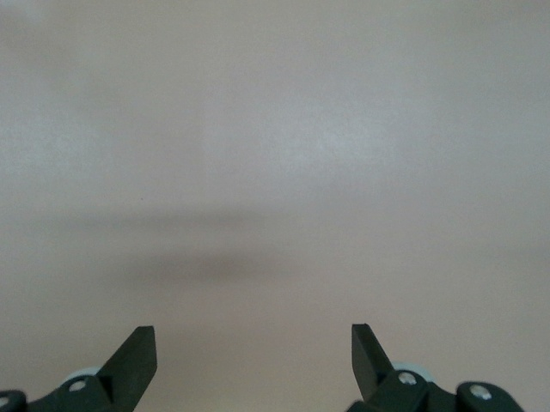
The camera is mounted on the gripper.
**distance camera the spot at pixel column 385, row 254
Roughly is fine.**
roughly 59 centimetres

**Checking: how far is the spot at pixel column 118, row 281 from my camera right now? Roughly is fine.**
roughly 60 centimetres

**How far is the spot at pixel column 255, row 161 from where the picture was taken? Roughly is fine.**
roughly 57 centimetres

**Which object, the spot at pixel column 498, row 398 or the spot at pixel column 35, row 392, has more distance to the camera?**
the spot at pixel column 35, row 392

**From the camera's point of view, is the spot at pixel column 273, row 312 more than 88 centimetres away? True or false?**
false

**distance camera the spot at pixel column 192, row 290
Roughly is fine.**
roughly 60 centimetres

